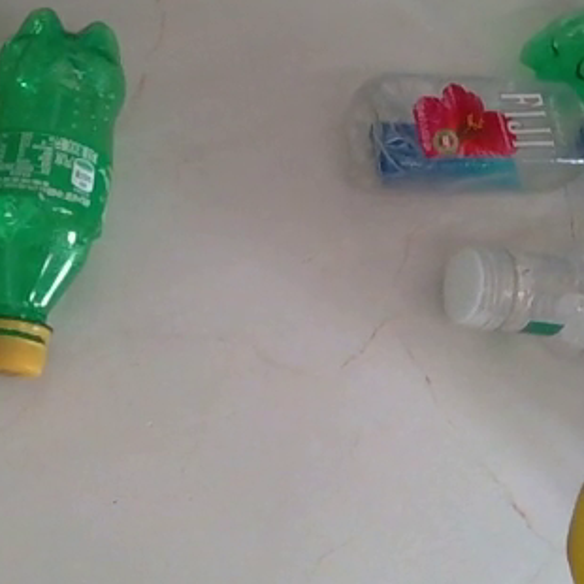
Q: After rotating the photo 90 degrees counterclockwise, is the white cap at (481,274) higher or lower than the green bottle at (46,149)?
A: higher
Q: To make the white cap at (481,274)'s bounding box enclose the green bottle at (46,149) as well, do you extend it on the left or right side?
A: left
Q: If objects in the photo were listed from top to bottom, which of the green bottle at (46,149) or the white cap at (481,274) would come later?
A: the white cap
